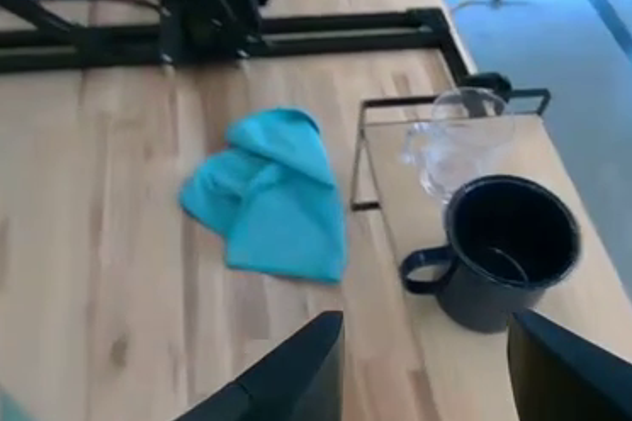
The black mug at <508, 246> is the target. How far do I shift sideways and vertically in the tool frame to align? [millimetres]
Move 97 mm to the right and 115 mm down.

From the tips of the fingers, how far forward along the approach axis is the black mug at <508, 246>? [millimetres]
Still 340 mm.

